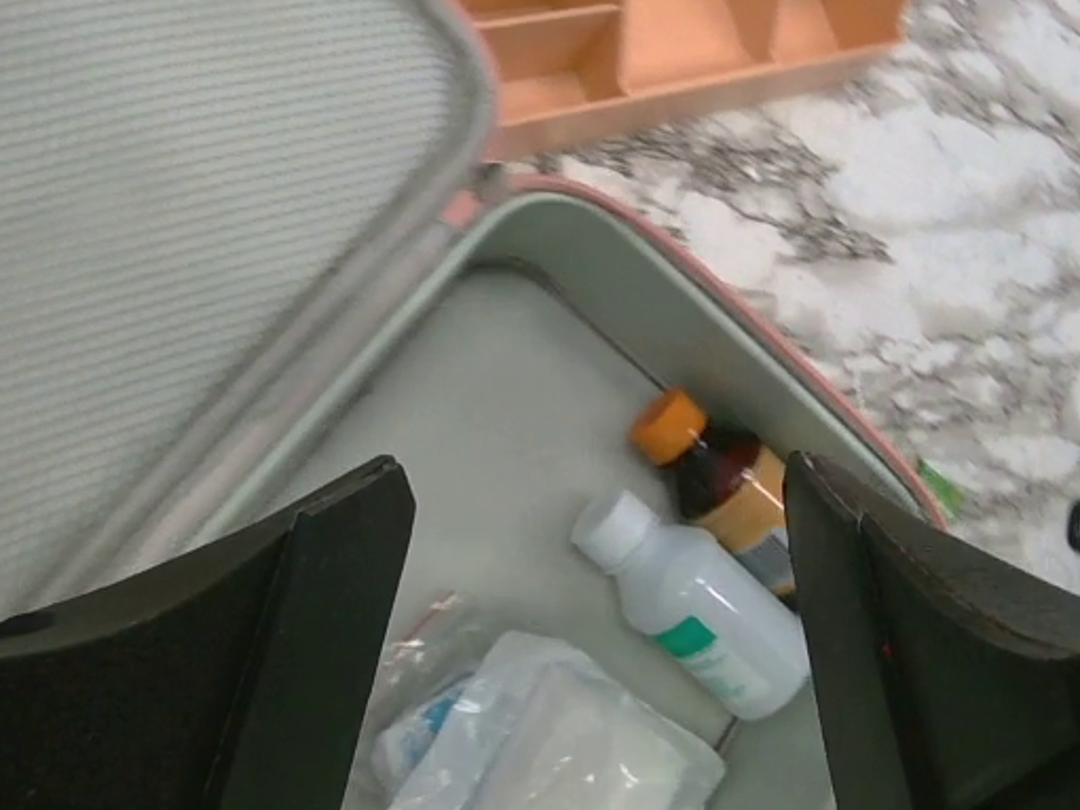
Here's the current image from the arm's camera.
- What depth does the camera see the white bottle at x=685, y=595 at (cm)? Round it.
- 30 cm from the camera.
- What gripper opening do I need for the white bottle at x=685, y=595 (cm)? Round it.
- It's about 4 cm across.
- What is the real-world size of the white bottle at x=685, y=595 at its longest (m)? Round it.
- 0.11 m, roughly.
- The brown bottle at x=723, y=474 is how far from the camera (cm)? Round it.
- Depth: 32 cm.
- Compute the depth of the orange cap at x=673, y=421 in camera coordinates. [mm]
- 318 mm, roughly.
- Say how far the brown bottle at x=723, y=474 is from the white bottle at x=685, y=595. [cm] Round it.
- approx 5 cm
